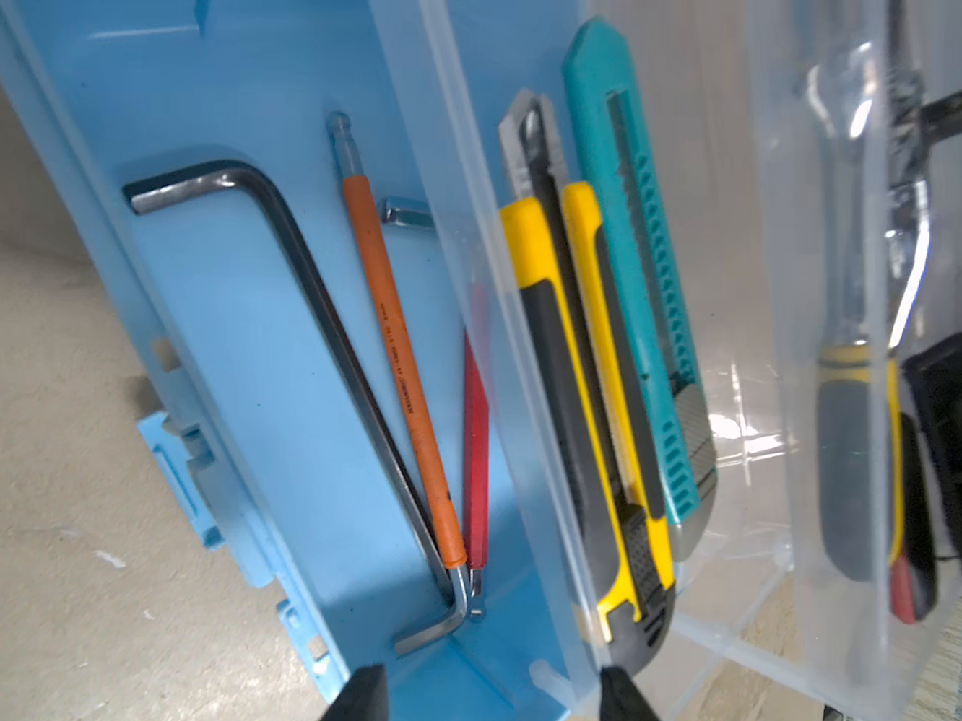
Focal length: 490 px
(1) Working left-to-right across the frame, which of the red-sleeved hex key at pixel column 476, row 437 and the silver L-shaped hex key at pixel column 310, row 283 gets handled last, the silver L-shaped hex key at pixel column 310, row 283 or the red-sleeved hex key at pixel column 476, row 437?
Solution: the red-sleeved hex key
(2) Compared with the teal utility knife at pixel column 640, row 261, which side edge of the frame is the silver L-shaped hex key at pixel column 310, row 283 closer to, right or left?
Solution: left
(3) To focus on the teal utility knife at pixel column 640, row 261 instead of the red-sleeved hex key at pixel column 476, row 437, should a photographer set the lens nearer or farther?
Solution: nearer
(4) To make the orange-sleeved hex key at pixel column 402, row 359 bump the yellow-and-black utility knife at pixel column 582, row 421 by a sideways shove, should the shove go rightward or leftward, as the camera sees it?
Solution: rightward
